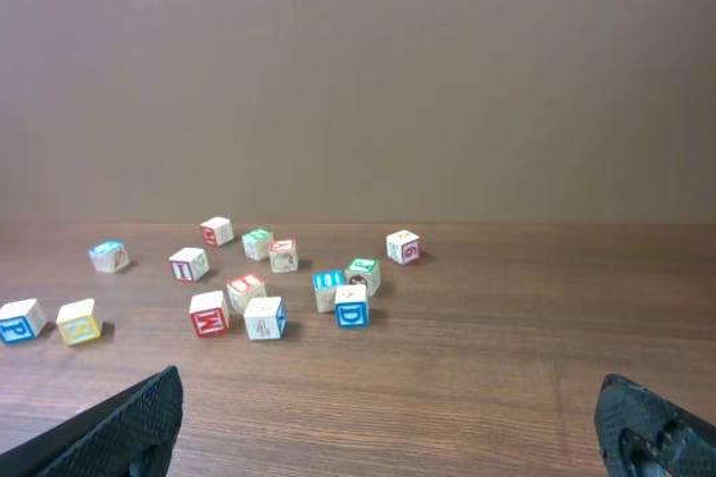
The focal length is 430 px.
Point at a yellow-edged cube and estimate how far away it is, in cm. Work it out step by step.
Location: (80, 326)
Edges: (72, 304), (84, 340)
Size in the image = √((84 - 72)² + (340 - 304)²) = 38 px
True size ≈ 3.9 cm
Depth = focal length · true size / size in the image = 430 · 3.9 / 38 = 44.1 cm
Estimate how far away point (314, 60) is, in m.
0.558
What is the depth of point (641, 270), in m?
0.485
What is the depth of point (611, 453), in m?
0.088
